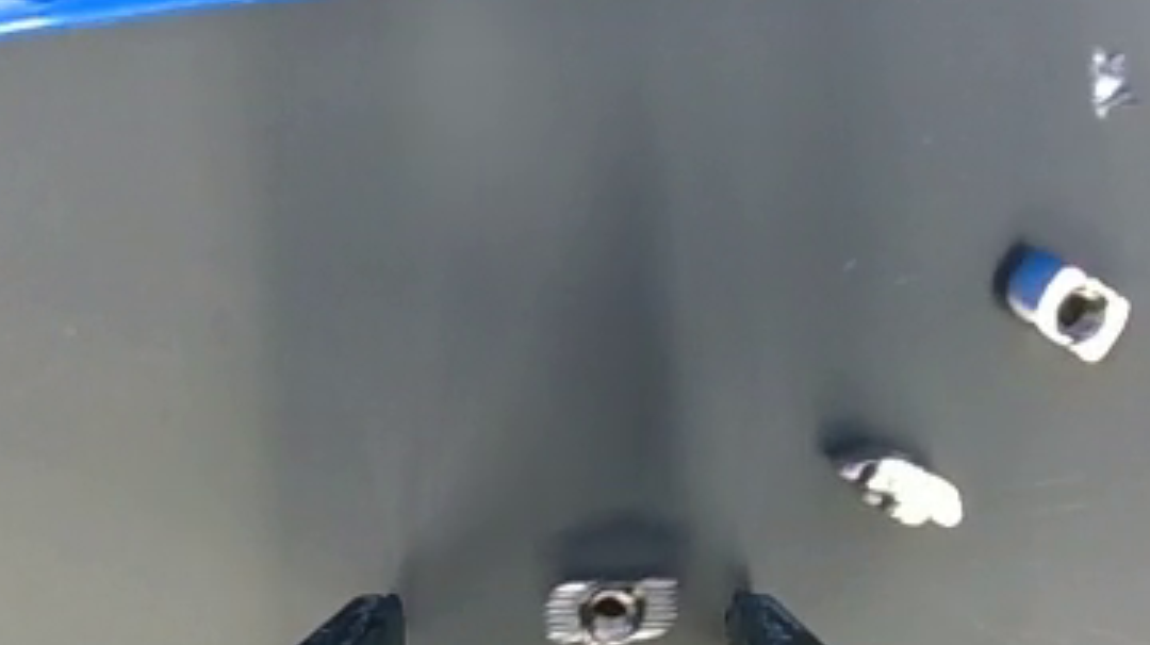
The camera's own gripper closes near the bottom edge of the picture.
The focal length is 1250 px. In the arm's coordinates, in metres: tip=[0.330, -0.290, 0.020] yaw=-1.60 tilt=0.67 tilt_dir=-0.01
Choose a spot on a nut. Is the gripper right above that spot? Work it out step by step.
Nut: pixel (1071, 304)
Spot straight below the gripper: (561, 621)
Offset right in the image ~ 0.057 m
Offset up in the image ~ 0.039 m
Image right, in the arm's axes = (cos(yaw), sin(yaw)) = (cos(-1.60), sin(-1.60)) = (-0.029, -1.000)
Image up, in the arm's axes = (-sin(yaw), cos(yaw)) = (1.000, -0.029)
Move = offset right * image right + offset up * image up = 0.057 * (-0.029, -1.000) + 0.039 * (1.000, -0.029) = (0.037, -0.058) m
New position = tip + move = (0.330, -0.290) + (0.037, -0.058) = (0.367, -0.348) m
Distance to move = sqrt(0.037**2 + (-0.058)**2) = 0.069 m
Lined up (within 0.02 m)? 0.069 >= 0.02, so no
